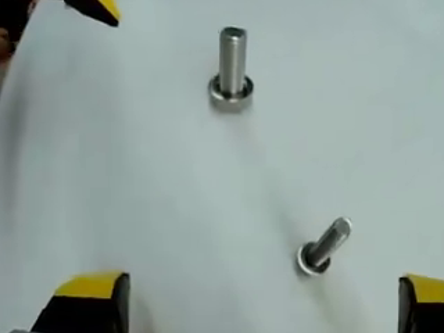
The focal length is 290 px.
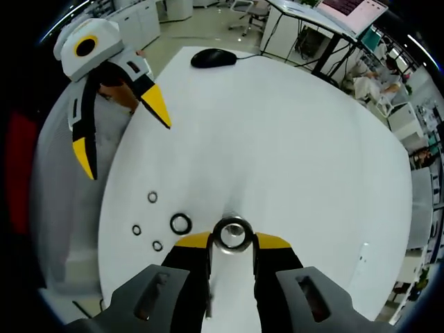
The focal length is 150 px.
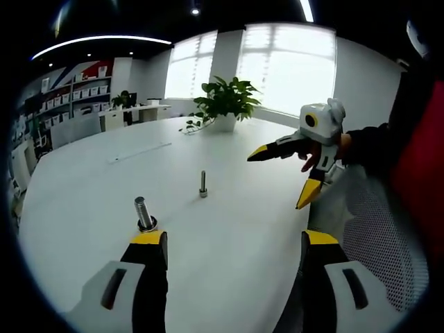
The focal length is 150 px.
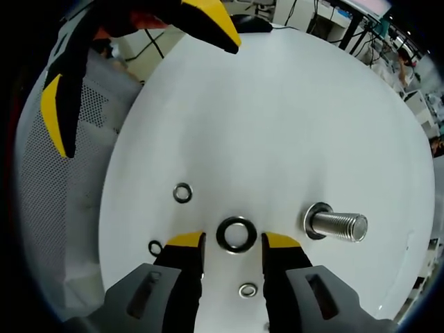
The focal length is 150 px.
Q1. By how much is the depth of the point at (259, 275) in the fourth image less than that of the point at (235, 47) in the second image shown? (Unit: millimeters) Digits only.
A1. 1188

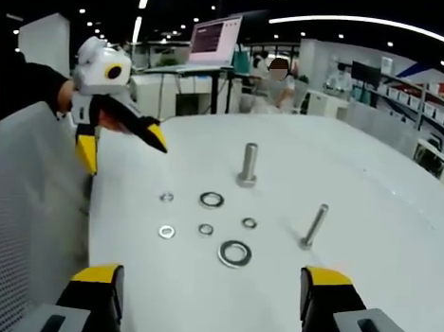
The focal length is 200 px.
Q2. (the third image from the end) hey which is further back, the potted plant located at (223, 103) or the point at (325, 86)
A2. point at (325, 86)

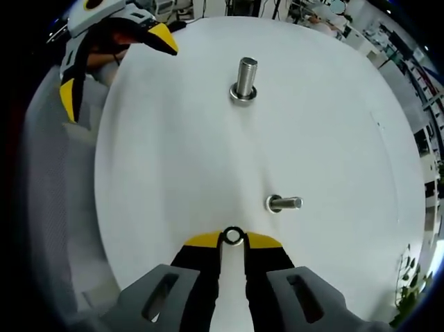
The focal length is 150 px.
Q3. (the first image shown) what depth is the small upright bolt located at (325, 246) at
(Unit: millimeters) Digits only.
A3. 134

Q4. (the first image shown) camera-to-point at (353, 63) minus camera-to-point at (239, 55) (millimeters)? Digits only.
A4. 79

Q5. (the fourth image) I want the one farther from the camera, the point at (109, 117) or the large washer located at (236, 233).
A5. point at (109, 117)

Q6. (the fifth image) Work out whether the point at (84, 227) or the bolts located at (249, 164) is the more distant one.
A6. bolts located at (249, 164)

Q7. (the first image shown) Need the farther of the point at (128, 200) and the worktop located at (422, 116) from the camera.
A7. worktop located at (422, 116)

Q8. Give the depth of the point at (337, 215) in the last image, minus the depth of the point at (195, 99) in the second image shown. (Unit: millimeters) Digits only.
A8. -108

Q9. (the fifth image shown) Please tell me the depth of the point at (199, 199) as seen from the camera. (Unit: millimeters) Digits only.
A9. 270

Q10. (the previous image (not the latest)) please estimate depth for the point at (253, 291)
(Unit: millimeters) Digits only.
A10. 157

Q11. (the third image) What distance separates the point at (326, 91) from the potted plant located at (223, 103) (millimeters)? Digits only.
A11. 1939

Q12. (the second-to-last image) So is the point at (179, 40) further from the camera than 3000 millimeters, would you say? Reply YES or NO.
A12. YES.

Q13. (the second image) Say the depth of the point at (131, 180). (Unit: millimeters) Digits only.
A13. 215

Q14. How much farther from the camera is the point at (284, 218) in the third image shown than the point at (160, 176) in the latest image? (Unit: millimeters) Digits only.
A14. 122

